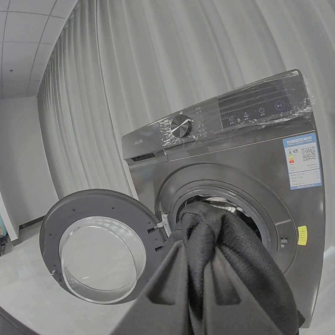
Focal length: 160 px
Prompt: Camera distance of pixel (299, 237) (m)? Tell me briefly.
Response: About 0.297 metres.

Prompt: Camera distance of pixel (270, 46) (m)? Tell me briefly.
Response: About 0.524 metres.

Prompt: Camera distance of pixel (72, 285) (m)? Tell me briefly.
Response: About 0.446 metres.

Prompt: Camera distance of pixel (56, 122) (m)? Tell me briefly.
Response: About 2.425 metres.

